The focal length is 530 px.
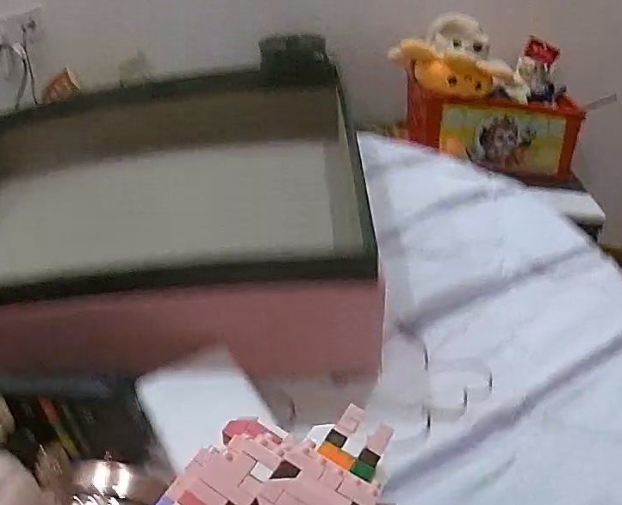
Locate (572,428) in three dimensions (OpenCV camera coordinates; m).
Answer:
(0.103, 0.062, 0.181)

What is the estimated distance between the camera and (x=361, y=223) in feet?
0.68

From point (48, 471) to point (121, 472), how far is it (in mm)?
51

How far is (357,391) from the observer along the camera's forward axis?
20.1cm

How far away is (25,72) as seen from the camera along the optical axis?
1.06 m

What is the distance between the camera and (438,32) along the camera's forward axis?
0.88 m

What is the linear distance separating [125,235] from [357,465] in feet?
0.76

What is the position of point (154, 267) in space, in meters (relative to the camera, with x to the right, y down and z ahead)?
(-0.053, 0.004, 0.178)

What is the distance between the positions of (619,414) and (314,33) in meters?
1.04

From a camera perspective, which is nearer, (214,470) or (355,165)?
(214,470)

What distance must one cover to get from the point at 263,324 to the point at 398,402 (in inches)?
2.36

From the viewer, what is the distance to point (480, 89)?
892mm

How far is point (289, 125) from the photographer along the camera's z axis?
1.238 feet

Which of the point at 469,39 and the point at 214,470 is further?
the point at 469,39

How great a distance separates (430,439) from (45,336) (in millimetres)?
155

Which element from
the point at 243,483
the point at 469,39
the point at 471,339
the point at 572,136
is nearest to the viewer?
the point at 243,483

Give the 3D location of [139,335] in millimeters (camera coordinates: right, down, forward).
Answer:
(-65, 30, 194)

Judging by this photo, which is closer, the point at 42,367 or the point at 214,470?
the point at 214,470

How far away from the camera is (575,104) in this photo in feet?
3.08

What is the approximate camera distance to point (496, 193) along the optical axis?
32.0cm

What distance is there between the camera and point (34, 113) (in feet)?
1.20

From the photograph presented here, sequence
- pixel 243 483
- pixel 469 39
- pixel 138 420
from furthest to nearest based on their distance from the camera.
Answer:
pixel 469 39
pixel 138 420
pixel 243 483

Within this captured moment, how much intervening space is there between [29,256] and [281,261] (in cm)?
19.0
